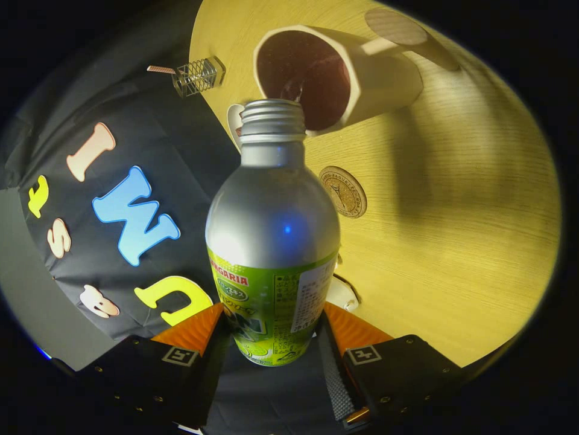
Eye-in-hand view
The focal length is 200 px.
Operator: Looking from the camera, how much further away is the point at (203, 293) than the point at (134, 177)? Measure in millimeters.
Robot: approximately 125 millimeters
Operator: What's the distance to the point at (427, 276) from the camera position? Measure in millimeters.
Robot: approximately 237 millimeters
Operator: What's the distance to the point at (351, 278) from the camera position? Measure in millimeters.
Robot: approximately 474 millimeters
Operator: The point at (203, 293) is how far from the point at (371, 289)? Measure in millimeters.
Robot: approximately 605 millimeters
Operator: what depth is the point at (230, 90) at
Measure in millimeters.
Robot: approximately 346 millimeters
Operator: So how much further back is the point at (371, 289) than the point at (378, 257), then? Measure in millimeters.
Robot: approximately 91 millimeters
